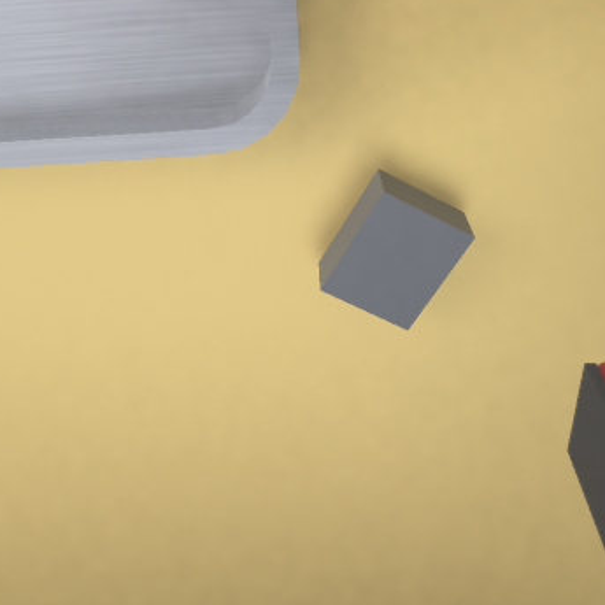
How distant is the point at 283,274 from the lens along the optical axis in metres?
0.278

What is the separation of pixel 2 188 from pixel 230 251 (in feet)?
0.256

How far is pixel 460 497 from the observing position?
1.107 feet

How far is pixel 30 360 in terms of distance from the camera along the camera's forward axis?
29.7 centimetres

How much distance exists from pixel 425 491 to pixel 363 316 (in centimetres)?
9.2

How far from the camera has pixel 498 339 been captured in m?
0.295

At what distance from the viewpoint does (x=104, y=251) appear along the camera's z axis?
0.895 ft

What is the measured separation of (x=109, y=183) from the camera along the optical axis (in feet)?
0.850

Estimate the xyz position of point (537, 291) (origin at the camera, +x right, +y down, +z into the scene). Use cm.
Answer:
(8.4, -0.4, 28.4)

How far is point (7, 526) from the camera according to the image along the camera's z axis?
13.53 inches

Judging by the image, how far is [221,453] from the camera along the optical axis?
1.060ft

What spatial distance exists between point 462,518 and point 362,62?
0.664 feet

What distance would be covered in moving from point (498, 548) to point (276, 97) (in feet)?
0.760

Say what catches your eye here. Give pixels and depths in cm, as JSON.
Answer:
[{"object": "block", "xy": [393, 251], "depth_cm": 25.3}]

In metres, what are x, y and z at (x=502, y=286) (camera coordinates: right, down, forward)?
(0.071, -0.006, 0.282)
